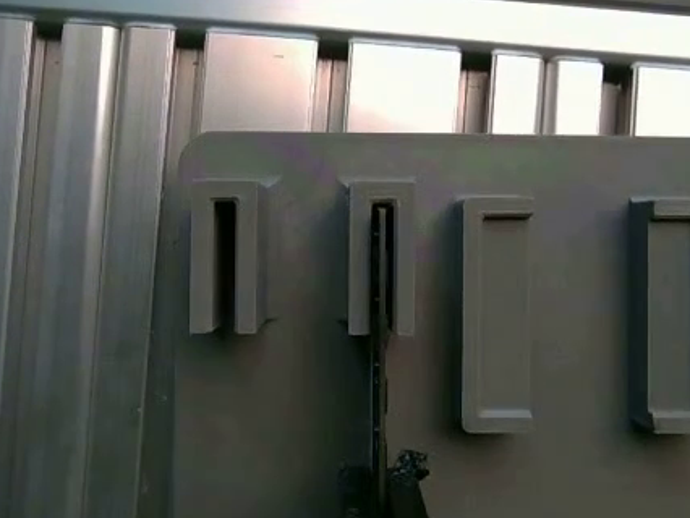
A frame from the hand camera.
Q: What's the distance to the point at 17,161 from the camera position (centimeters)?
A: Roughly 17.2 cm
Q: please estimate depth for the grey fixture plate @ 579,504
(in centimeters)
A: Roughly 17.4 cm
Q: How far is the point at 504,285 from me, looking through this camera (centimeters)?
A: Roughly 16.4 cm
